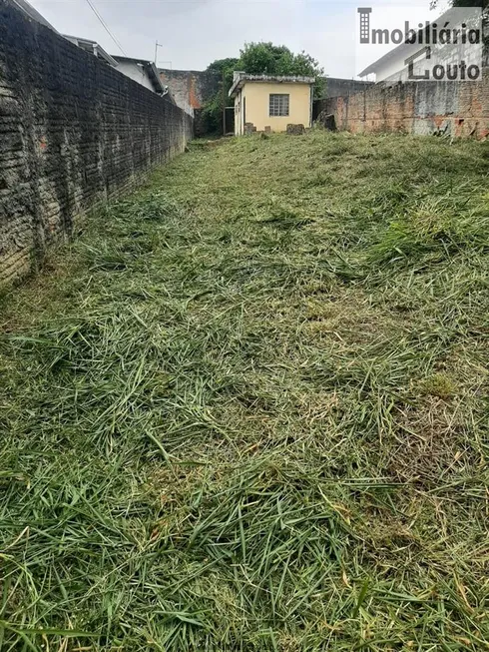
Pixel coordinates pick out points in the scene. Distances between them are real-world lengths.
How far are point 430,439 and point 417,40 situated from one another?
59.4 ft

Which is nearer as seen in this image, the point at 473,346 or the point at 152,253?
the point at 473,346

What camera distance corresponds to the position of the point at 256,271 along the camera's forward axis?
11.7 ft

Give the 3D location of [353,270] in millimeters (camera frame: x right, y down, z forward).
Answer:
(823, -421, 3408)

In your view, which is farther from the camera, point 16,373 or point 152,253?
point 152,253

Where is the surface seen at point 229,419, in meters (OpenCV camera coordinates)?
(-0.07, 0.43, 2.09)

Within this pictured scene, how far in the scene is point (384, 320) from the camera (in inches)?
109

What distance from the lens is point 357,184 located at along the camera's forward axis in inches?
232

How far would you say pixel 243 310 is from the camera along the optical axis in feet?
9.82

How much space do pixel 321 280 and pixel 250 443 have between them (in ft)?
5.61

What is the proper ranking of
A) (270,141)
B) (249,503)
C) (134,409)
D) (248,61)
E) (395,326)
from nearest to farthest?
1. (249,503)
2. (134,409)
3. (395,326)
4. (270,141)
5. (248,61)

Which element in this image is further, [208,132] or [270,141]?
[208,132]

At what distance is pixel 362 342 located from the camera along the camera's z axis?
8.43 feet

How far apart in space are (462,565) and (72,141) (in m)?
4.83

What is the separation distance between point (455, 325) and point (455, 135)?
342 inches

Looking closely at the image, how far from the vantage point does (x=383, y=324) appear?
271 cm

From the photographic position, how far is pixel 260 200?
5867mm

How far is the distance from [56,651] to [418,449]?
56.7 inches

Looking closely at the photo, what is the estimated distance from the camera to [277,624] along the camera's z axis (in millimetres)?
1320

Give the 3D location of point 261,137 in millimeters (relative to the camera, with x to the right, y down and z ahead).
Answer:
(600, -6476, 15539)

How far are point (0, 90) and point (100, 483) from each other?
112 inches

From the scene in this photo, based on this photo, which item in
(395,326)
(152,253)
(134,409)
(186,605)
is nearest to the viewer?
(186,605)

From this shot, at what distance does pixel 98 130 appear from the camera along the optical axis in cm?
571
